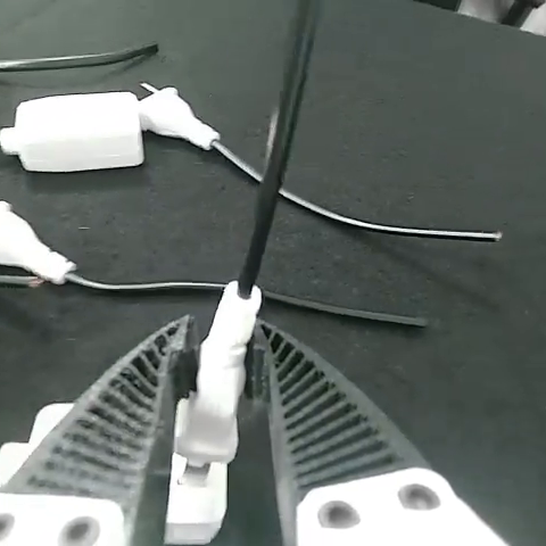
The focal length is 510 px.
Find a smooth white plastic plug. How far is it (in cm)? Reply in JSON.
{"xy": [66, 133], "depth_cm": 20.0}
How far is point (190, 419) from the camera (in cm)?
12.4
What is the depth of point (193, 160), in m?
0.218
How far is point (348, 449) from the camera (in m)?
0.091
